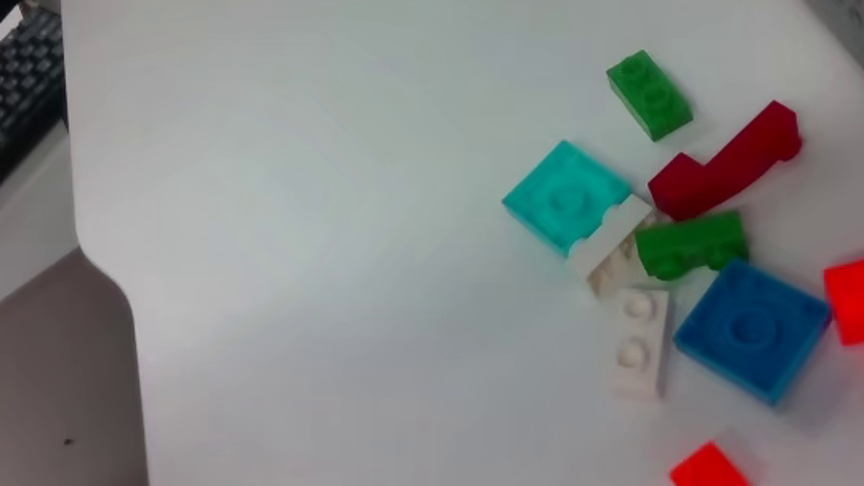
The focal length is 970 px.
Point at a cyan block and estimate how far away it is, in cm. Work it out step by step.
Position in the image: (573, 193)
Edges: (533, 230), (600, 163)
Size in pixels = √((600 - 533)² + (230 - 163)²) = 95 px
Real size ≈ 3.2 cm
Depth = focal length · real size / size in pixels = 970 · 3.2 / 95 = 32.7 cm
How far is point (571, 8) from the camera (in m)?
0.39
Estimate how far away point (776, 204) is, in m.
0.31
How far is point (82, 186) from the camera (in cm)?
45.7
